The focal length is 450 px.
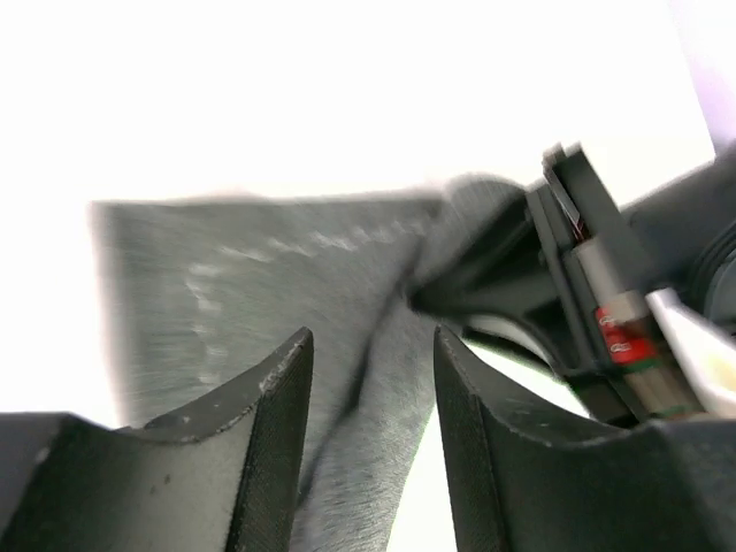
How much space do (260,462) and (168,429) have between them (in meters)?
0.02

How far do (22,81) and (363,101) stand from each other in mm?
148

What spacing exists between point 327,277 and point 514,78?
0.21 metres

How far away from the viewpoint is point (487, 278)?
0.654 feet

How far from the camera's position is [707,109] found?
52.4cm

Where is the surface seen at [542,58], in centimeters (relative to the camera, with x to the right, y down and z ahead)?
(12.8, -16.8, 34.1)

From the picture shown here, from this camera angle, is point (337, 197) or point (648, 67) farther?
point (648, 67)

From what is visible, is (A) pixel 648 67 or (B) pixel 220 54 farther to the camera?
(A) pixel 648 67

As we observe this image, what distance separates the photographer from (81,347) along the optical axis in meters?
0.16

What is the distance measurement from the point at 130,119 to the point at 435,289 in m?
0.15

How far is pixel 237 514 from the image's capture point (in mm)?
69

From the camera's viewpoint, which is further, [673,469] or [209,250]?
[209,250]

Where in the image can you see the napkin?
(368, 461)

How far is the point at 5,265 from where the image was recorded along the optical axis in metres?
0.15

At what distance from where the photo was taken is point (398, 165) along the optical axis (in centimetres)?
25.2

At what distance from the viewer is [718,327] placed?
0.13 metres

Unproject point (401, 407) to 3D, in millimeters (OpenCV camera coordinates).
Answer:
(14, 66, 229)

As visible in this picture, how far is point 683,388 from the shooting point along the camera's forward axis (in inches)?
4.34
